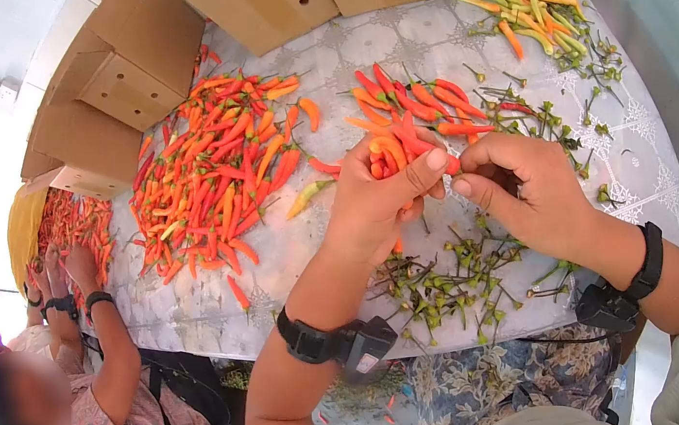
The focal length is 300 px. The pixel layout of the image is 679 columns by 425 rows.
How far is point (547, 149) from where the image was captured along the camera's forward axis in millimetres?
159

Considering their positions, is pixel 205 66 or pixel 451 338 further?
pixel 205 66

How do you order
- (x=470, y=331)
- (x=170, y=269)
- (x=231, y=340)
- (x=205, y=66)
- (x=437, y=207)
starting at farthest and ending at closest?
1. (x=205, y=66)
2. (x=170, y=269)
3. (x=231, y=340)
4. (x=437, y=207)
5. (x=470, y=331)

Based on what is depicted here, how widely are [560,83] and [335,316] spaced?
34.2cm

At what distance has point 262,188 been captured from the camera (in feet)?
1.161

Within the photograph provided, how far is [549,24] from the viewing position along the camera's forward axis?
243mm

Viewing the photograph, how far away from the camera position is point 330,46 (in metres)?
0.373

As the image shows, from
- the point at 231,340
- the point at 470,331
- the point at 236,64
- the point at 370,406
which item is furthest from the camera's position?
the point at 370,406

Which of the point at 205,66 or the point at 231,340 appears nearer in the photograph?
the point at 231,340

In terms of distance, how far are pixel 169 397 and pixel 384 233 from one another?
70.6 cm

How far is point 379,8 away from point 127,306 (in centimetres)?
66.7

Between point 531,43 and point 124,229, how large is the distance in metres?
0.748

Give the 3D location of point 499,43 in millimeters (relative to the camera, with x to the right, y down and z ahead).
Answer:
(188, -206, 279)

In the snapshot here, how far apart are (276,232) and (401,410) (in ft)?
3.008

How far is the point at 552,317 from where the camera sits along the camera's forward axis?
0.702 ft

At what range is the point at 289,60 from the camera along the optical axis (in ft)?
1.312

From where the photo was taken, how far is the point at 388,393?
0.917 m

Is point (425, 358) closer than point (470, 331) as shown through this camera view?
No

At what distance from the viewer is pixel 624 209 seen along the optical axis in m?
0.197

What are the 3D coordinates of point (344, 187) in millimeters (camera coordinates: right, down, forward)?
(4, -18, 219)

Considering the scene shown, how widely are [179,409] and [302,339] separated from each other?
1.981 feet

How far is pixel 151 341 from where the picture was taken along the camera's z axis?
409 millimetres

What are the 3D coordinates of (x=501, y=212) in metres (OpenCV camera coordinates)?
(0.111, -0.001, 0.183)
